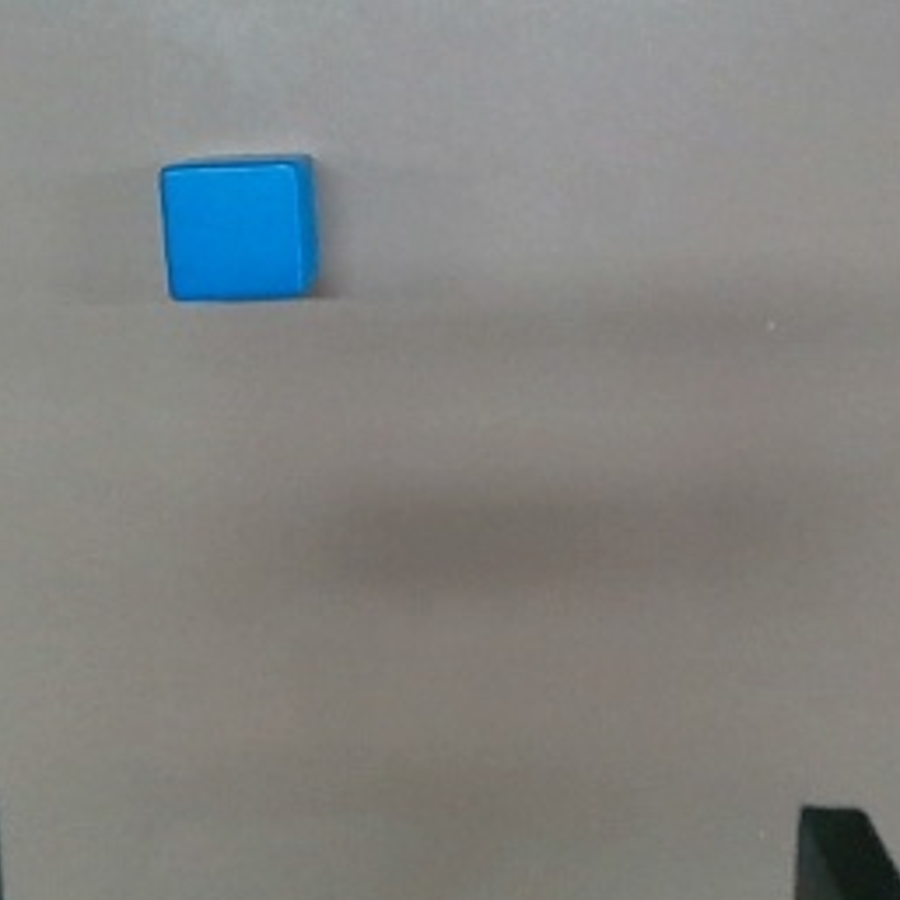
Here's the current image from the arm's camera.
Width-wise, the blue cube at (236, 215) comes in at 5.4 cm.
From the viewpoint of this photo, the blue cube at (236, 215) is 49.0 cm away.
